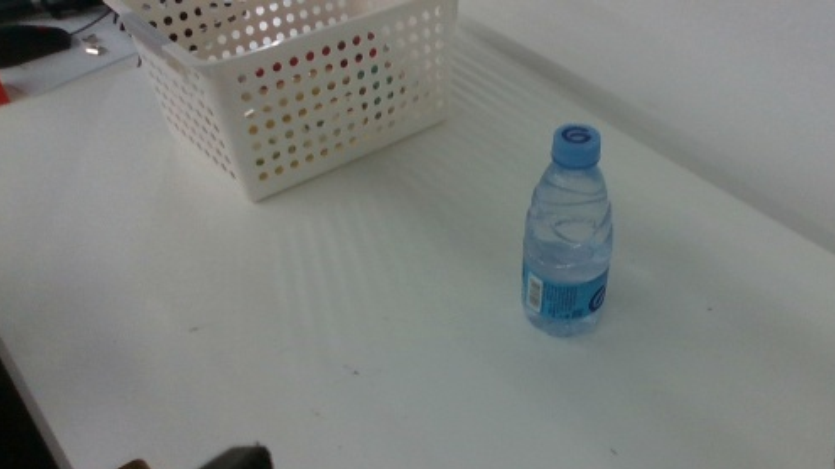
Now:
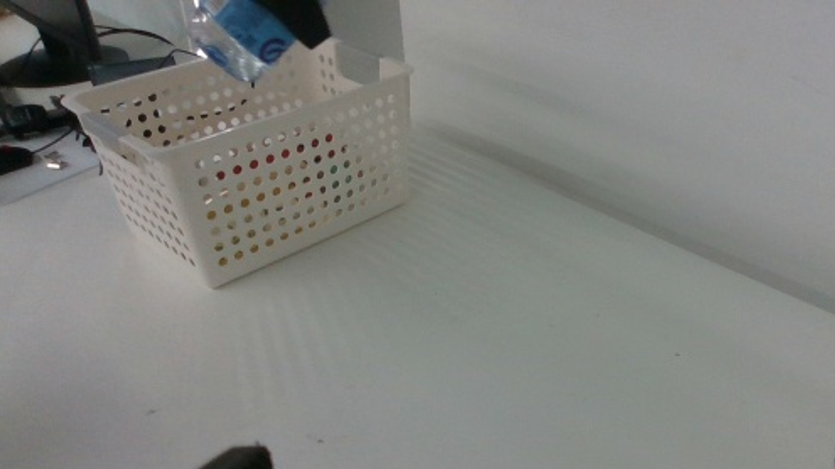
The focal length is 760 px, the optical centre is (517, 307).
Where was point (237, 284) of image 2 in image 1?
[276, 199]
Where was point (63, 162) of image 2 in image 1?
[101, 48]
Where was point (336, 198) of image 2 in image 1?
[377, 114]
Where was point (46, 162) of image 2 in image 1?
[84, 47]
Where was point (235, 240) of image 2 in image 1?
[275, 155]
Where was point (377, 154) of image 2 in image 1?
[420, 69]
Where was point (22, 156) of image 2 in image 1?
[60, 37]
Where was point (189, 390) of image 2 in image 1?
[230, 309]
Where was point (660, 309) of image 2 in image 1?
[697, 259]
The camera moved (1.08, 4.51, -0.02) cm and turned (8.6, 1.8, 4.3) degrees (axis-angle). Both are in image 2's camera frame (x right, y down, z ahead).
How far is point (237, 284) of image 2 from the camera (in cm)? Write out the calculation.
Match in image 1: (276, 199)
Lens distortion: small
Without the rotation = (276, 199) rotated by (-8.6, -1.8, -4.3) degrees = (248, 332)
Disparity in y = 332 − 284 = 48 px
Pixels from centre = 332 − 307 = 25 px
Depth = (focal length × move down − pixels from centre × move ahead) ÷ disparity = (760 × 4.51 − 25 × (-0.02)) ÷ 48 = (3427.6 − (-0.5)) ÷ 48 = 3428.1 ÷ 48 = 71.4 cm
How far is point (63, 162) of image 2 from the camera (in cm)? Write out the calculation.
Match in image 1: (101, 48)
Lens distortion: small
Without the rotation = (101, 48) rotated by (-8.6, -1.8, -4.3) degrees = (71, 198)
Disparity in y = 198 − 162 = 36 px
Pixels from centre = 198 − 307 = -109 px
Depth = (focal length × move down − pixels from centre × move ahead) ÷ disparity = (760 × 4.51 − (-109) × (-0.02)) ÷ 36 = (3427.6 − 2.18) ÷ 36 = 3425.42 ÷ 36 = 95.2 cm
